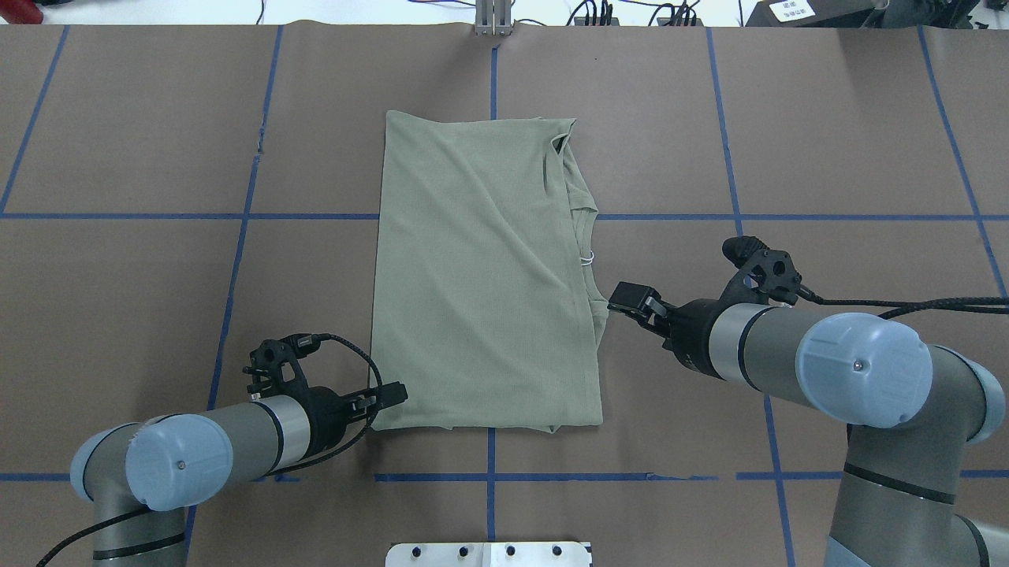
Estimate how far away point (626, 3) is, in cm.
120.4
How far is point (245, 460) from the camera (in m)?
0.50
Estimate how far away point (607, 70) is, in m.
1.01
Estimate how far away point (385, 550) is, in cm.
72.1
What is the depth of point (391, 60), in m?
1.01
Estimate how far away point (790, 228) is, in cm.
89.6
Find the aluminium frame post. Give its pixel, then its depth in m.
(493, 17), 0.991 m
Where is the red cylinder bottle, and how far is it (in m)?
(15, 12), 1.122 m
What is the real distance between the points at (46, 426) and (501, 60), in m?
0.91
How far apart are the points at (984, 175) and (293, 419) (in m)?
1.14
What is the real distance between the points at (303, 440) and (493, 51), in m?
0.77
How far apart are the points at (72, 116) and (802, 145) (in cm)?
126.1
